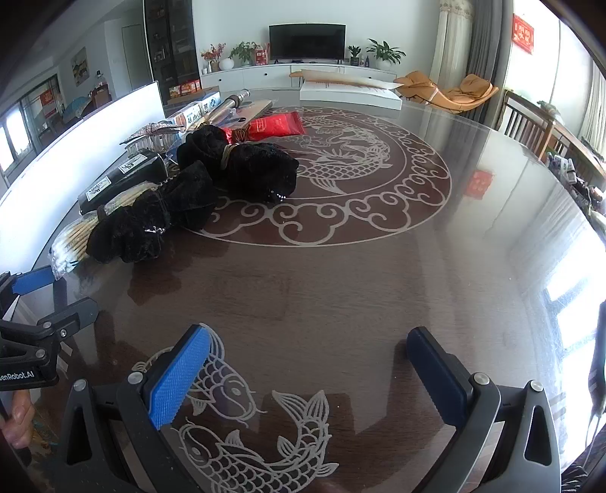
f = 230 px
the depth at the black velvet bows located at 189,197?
Roughly 14.1 centimetres
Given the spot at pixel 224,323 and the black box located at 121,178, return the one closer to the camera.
The spot at pixel 224,323
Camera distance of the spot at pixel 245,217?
Roughly 17.0 centimetres
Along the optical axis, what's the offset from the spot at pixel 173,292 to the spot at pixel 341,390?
Roughly -3.2 centimetres
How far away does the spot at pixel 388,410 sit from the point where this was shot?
Roughly 9.1 centimetres
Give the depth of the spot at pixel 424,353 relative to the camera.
Roughly 9.0 centimetres
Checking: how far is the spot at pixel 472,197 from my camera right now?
Roughly 19.7 centimetres
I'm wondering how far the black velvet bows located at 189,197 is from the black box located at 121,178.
Roughly 11.0 centimetres
